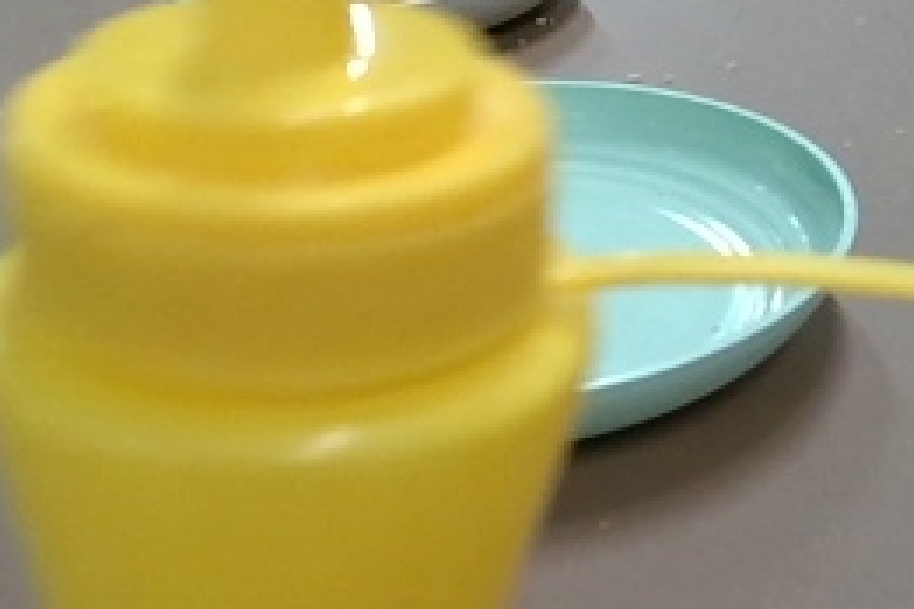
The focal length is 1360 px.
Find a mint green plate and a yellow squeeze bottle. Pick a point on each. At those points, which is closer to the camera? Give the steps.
Mint green plate: at (660, 173), depth ≈ 40.9 cm
Yellow squeeze bottle: at (278, 348), depth ≈ 6.8 cm
Depths: 6.8 < 40.9
Closer to the camera: yellow squeeze bottle
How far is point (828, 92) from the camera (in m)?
0.490
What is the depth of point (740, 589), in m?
0.263
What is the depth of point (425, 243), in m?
0.067
